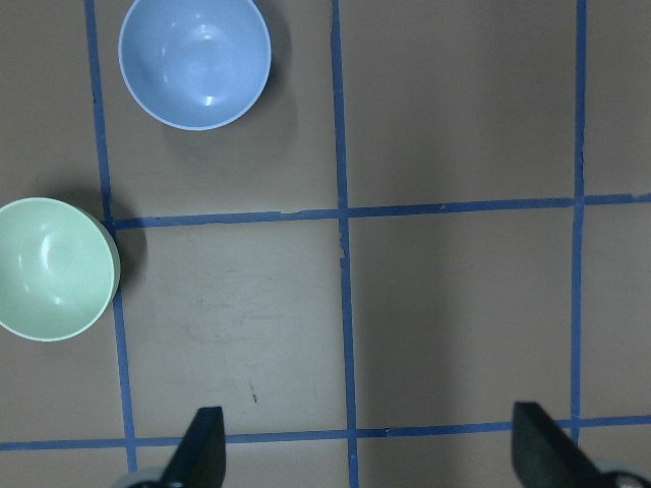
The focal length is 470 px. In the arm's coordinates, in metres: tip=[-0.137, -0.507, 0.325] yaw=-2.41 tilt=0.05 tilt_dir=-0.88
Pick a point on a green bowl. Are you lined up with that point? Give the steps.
Green bowl: pixel (59, 261)
Going straight down, the gripper lands at: (342, 280)
Error right in the picture: about -0.291 m
Error up in the picture: about 0.028 m
Picture right, in the arm's axes = (cos(yaw), sin(yaw)) = (cos(-2.41), sin(-2.41)) = (-0.744, -0.668)
Picture up, in the arm's axes = (-sin(yaw), cos(yaw)) = (0.668, -0.744)
Move = error right * picture right + error up * picture up = -0.291 * (-0.744, -0.668) + 0.028 * (0.668, -0.744) = (0.235, 0.174) m
Target = tip + move = (-0.137, -0.507) + (0.235, 0.174) = (0.098, -0.333) m
Distance to move = sqrt(0.235^2 + 0.174^2) = 0.292 m
Lined up (within 0.02 m)? 0.292 >= 0.02, so no
